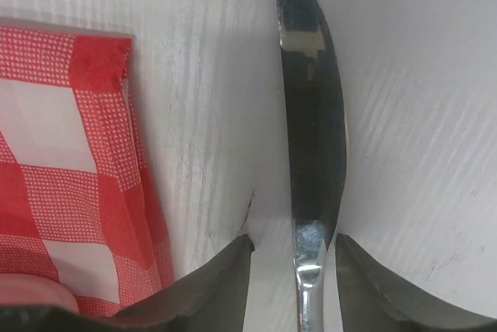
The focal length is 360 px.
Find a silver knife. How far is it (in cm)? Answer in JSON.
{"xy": [314, 103], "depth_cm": 11.9}
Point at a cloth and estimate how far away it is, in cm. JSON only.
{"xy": [83, 222], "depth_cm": 13.8}
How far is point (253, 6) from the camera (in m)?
0.109
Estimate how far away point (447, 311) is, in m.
0.074
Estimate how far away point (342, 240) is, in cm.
13.9
